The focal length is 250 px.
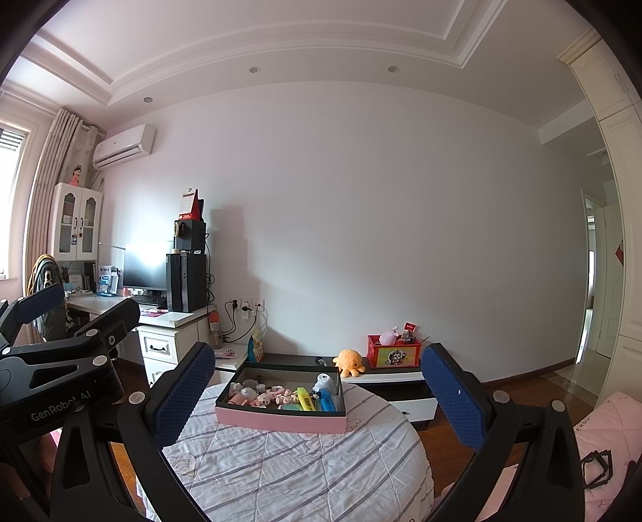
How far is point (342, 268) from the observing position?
1.661 meters

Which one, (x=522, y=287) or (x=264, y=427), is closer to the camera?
(x=264, y=427)

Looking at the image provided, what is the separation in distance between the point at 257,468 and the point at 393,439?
272 millimetres

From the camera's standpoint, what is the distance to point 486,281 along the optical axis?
5.321 feet

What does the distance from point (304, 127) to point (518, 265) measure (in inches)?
82.80

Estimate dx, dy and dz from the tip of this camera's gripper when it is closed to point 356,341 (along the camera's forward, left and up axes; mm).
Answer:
(1540, -280, -422)

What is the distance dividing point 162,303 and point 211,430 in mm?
1385

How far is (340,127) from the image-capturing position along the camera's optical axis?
1.632 meters

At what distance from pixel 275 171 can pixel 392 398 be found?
1.687 metres

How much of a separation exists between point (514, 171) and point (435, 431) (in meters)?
2.246

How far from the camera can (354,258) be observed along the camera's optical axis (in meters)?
1.657

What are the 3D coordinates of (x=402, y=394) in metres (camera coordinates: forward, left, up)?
(1.295, -0.518, -0.716)

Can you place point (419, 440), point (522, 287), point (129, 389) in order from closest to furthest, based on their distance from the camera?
point (419, 440) → point (129, 389) → point (522, 287)

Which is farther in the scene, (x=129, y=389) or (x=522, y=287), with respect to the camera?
(x=522, y=287)

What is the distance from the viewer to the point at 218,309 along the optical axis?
1692 mm

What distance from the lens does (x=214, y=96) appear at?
5.439 ft

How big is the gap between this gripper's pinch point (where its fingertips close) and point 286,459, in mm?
382

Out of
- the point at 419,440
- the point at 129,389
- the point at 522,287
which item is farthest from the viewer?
the point at 522,287

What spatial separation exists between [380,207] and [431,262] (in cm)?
53.1

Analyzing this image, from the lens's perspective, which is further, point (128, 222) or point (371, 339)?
point (128, 222)

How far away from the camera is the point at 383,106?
63.22 inches

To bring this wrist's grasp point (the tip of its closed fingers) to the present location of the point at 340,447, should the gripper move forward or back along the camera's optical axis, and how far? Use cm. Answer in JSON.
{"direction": "forward", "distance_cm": 26.6}

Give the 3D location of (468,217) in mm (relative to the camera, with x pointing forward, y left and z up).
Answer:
(1616, -1180, 446)

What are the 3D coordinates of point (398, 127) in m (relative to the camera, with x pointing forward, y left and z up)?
(1.612, -0.642, 1.153)

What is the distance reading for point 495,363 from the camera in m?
1.635

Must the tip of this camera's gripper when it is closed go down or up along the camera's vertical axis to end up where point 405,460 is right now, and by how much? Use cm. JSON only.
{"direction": "down", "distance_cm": 30.3}

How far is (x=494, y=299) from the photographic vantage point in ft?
5.321
